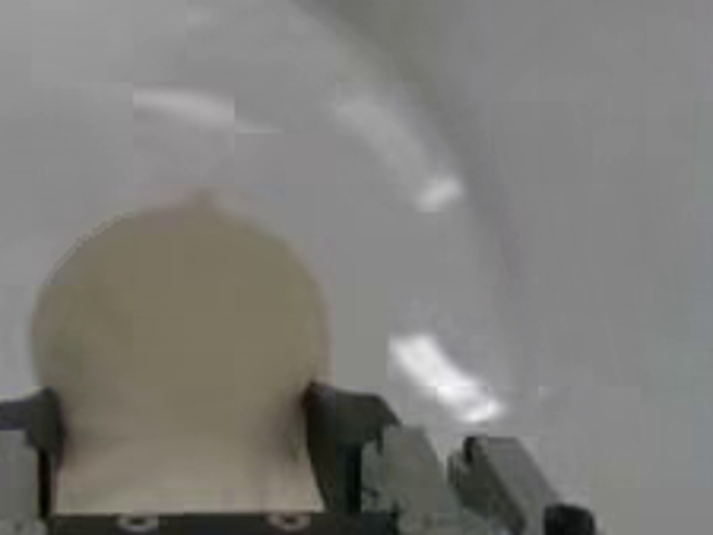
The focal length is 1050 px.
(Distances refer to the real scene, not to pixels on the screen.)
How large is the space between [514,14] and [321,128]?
0.104 metres

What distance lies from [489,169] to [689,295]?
11.0 cm

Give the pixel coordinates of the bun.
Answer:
(182,333)

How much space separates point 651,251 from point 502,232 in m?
0.072

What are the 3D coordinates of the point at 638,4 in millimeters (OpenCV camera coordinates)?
(112, -108, 450)

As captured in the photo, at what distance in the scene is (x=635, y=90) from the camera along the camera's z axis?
45.3cm

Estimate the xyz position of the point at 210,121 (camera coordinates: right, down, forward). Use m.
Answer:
(-0.051, -0.051, 0.362)

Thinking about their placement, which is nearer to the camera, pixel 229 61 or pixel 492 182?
pixel 229 61

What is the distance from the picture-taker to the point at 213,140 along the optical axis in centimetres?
36.4

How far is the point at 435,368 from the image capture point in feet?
1.327

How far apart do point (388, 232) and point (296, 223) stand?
0.034 metres

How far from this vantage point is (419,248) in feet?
1.289

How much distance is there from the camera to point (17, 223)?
0.338 metres

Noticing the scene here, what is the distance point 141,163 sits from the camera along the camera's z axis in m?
0.355

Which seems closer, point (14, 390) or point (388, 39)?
point (14, 390)

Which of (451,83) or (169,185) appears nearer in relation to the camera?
(169,185)

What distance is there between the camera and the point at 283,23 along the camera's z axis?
0.354 metres

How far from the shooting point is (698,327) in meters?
0.478
